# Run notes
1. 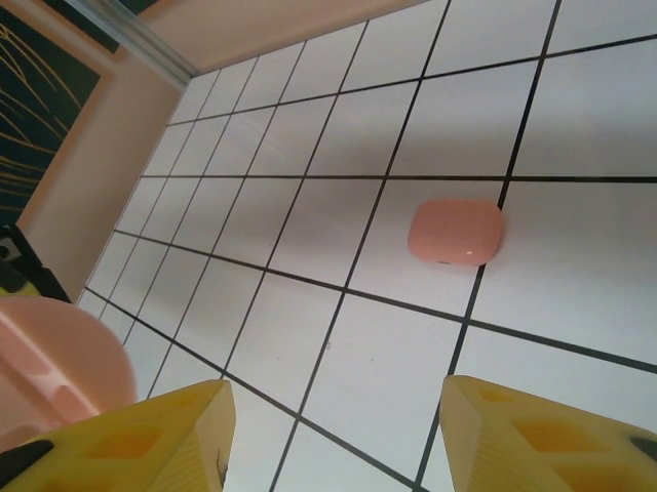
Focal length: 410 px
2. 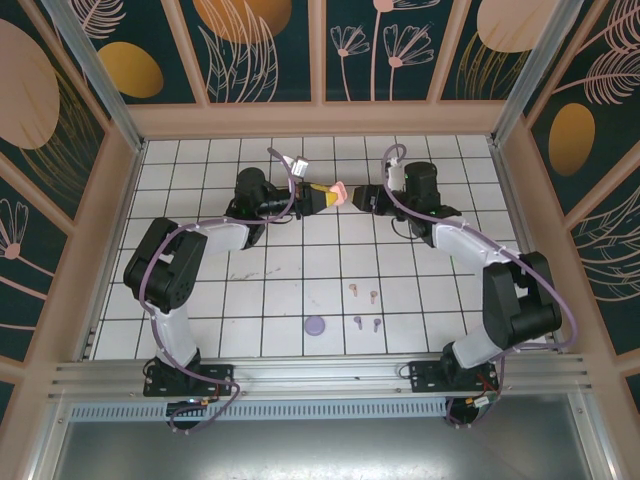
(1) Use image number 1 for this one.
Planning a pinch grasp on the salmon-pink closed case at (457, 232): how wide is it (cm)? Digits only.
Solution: 6.0
